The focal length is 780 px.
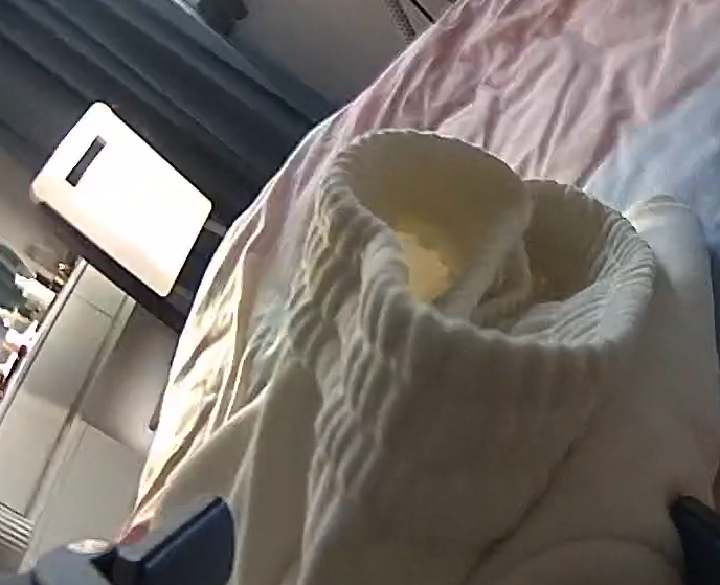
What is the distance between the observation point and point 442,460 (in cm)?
10.6

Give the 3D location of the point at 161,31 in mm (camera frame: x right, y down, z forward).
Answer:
(-527, -679, 1926)

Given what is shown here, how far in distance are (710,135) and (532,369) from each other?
14.4 centimetres

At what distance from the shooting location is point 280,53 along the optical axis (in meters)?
1.982

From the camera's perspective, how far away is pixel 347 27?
189.7 centimetres

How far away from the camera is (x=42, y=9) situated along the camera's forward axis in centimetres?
193.1

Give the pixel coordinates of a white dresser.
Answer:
(44,407)

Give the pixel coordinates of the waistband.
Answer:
(484, 323)

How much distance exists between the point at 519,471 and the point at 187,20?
6.555 feet

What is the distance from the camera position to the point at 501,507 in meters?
0.107

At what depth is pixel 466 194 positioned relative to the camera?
144mm

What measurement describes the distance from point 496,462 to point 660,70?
19.4 centimetres

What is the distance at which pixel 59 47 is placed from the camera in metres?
1.960

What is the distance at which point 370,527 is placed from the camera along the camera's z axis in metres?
0.107

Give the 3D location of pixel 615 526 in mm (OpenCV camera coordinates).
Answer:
(38, 35, 108)
